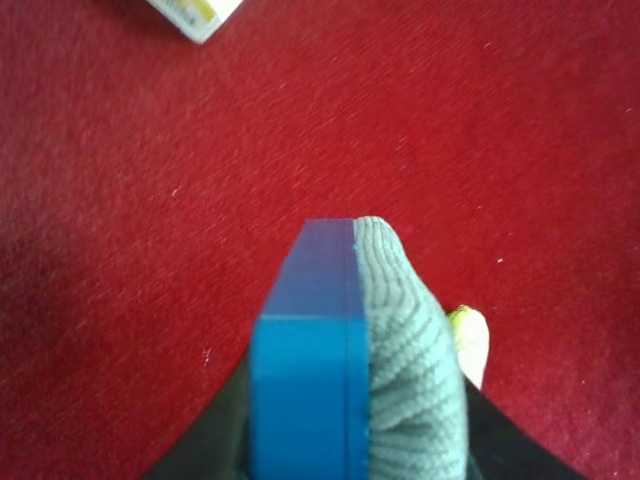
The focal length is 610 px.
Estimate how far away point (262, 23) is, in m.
0.281
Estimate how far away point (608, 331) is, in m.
0.389
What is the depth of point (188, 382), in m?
0.265
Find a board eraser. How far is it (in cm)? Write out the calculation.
Pixel: (310, 347)
Opposite edges: (250, 349), (367, 349)
Size in pixels = 367 − 250 = 117 px
Real size ≈ 1.4 cm
Distance = focal length × real size ÷ size in pixels = 610 × 1.4 ÷ 117 = 7.3 cm
